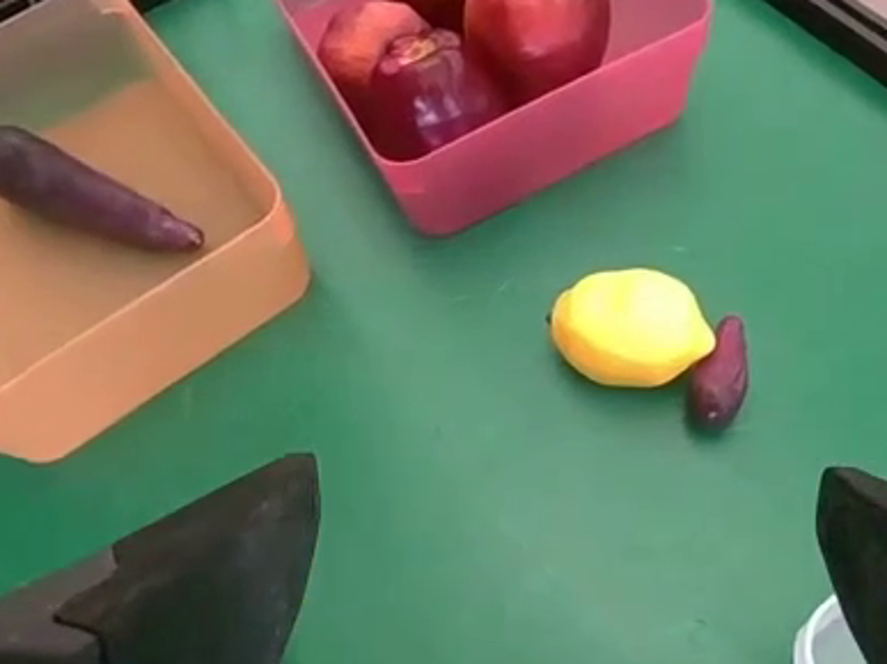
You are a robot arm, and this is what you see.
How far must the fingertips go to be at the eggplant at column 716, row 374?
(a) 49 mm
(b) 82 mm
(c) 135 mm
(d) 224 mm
d
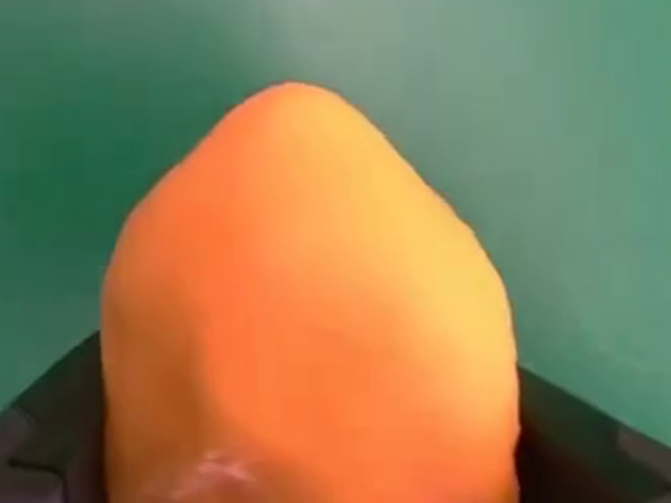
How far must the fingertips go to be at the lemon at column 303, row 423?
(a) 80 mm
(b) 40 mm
b
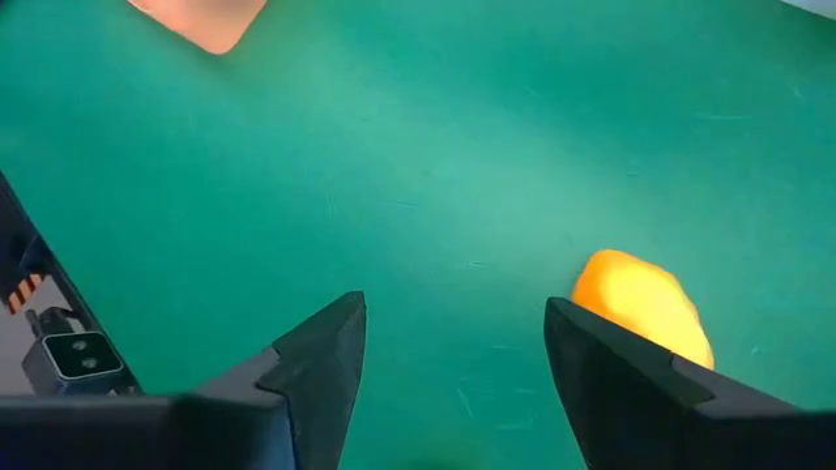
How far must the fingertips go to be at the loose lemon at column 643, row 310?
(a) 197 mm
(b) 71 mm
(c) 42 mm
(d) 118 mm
d
